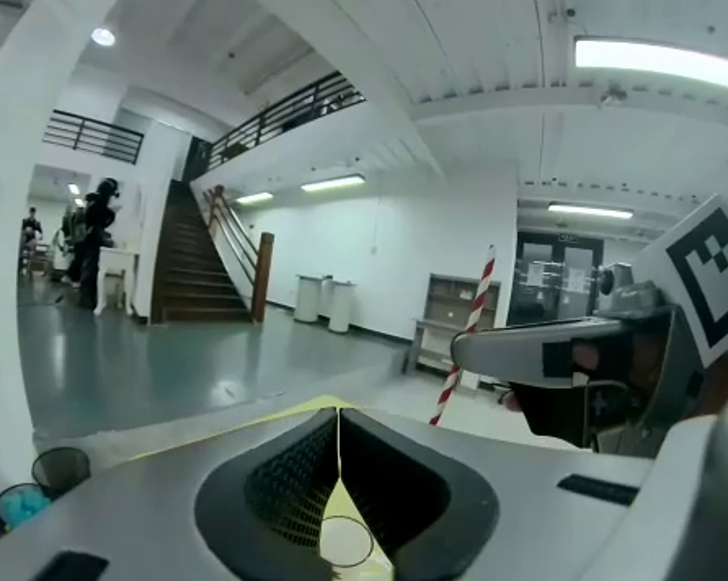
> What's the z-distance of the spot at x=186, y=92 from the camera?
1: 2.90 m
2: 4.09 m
2
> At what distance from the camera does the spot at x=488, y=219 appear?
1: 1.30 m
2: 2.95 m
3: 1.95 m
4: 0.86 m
2
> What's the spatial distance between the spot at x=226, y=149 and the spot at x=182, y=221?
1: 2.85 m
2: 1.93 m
2
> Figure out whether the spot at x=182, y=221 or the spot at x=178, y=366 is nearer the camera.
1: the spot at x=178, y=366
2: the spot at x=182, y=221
1
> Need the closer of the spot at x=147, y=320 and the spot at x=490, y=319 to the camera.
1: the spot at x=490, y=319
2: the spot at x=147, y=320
2
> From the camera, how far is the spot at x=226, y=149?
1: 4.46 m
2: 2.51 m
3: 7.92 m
1
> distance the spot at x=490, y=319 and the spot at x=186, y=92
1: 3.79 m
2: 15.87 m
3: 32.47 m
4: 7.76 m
4
